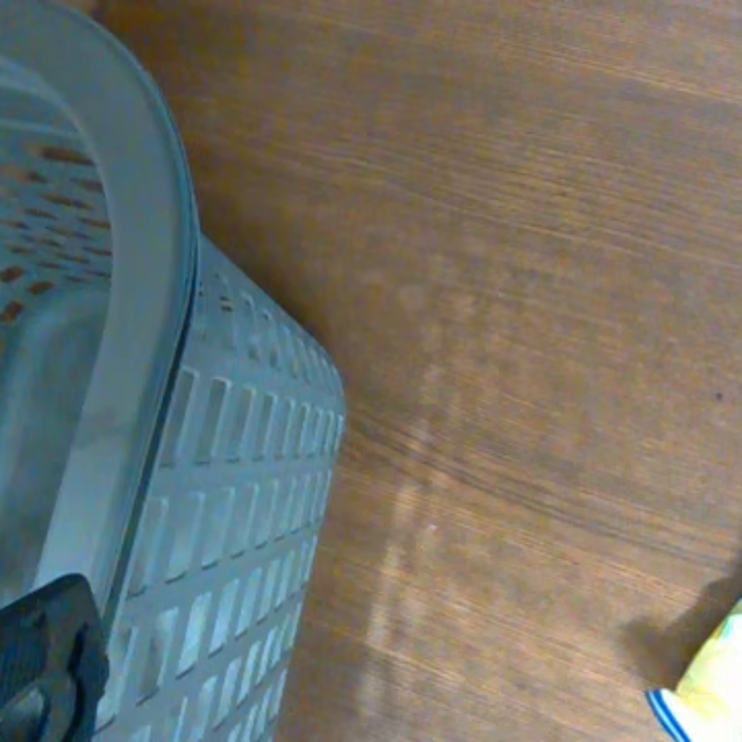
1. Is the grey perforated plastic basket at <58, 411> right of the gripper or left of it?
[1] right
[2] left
2
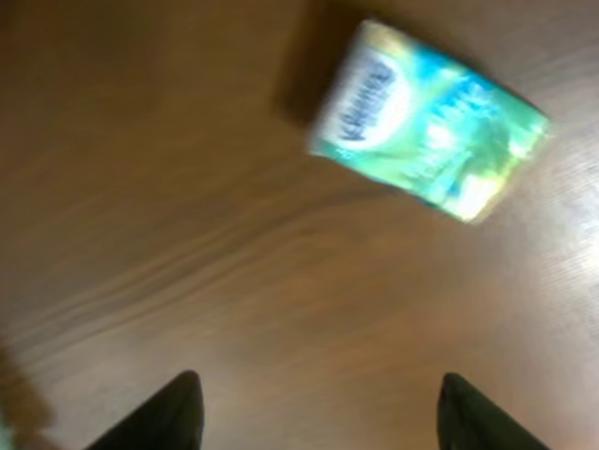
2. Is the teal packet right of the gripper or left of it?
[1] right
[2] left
1
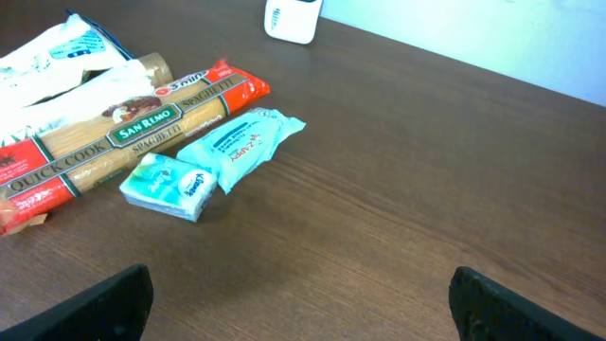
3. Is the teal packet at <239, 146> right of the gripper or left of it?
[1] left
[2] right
1
